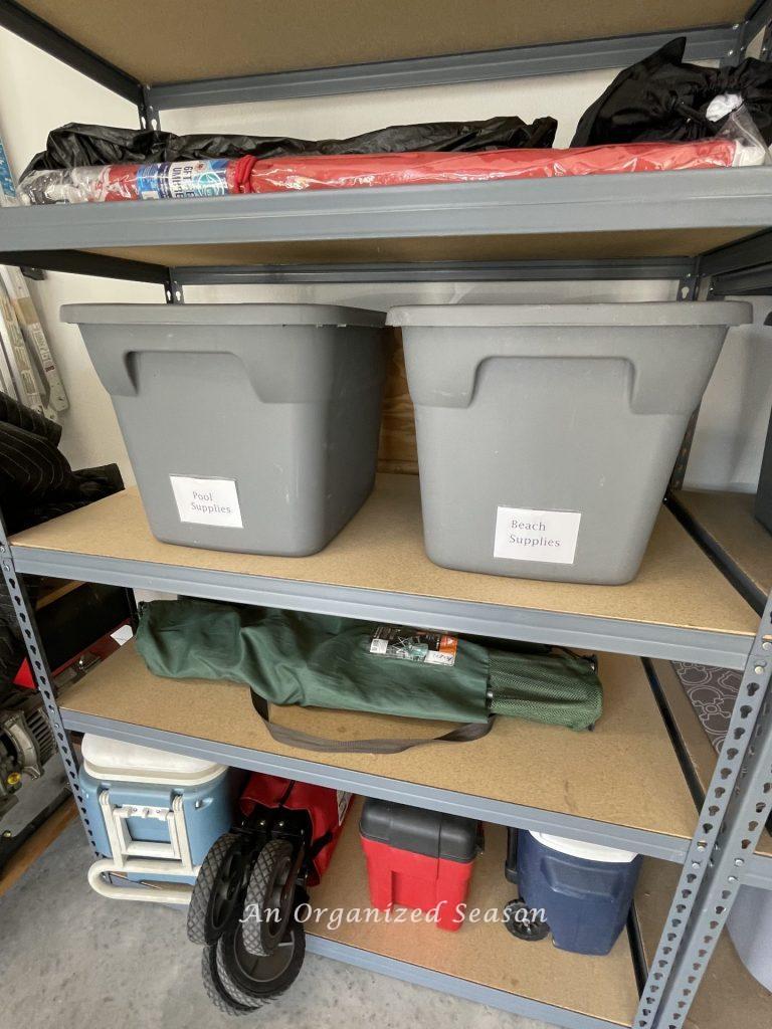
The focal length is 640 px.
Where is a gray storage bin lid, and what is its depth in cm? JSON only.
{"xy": [571, 313], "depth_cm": 82.8}
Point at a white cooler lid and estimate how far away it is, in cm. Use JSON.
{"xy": [143, 763], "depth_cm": 142.5}
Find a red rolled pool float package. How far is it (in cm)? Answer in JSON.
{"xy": [370, 169], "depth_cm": 90.7}
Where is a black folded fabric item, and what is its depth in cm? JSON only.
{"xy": [203, 148], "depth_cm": 103.4}
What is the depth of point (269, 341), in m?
0.95
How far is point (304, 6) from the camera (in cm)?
116.2
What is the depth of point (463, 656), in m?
1.33
